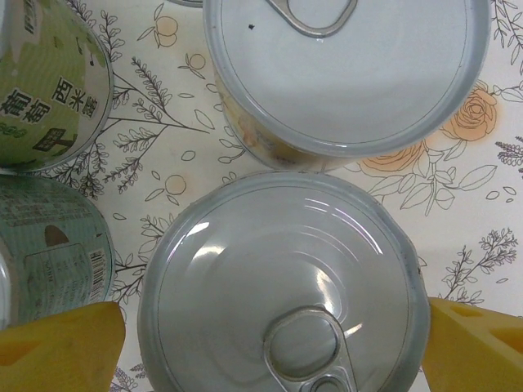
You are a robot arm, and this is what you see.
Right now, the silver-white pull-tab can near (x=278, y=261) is 24 mm from the gripper tips.
